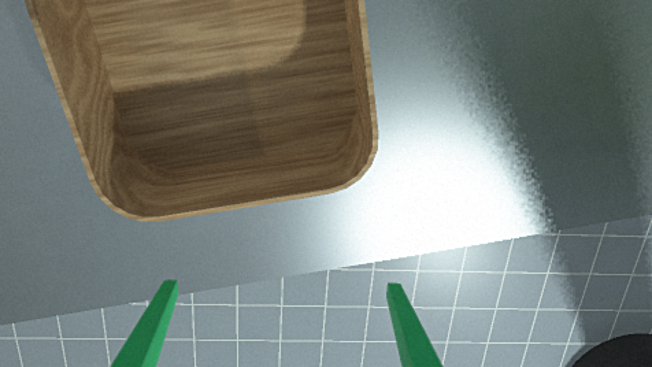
As the crow flies, the surface at column 280, row 32 to the bin at pixel column 208, row 80 is 1.7 inches.
As far as I can tell, the bin at pixel column 208, row 80 is 11.3 inches from the camera.
The surface at column 628, row 226 has a depth from the camera of 13.7 inches.
In camera coordinates, the surface at column 88, row 364 has a depth of 14.1 inches.
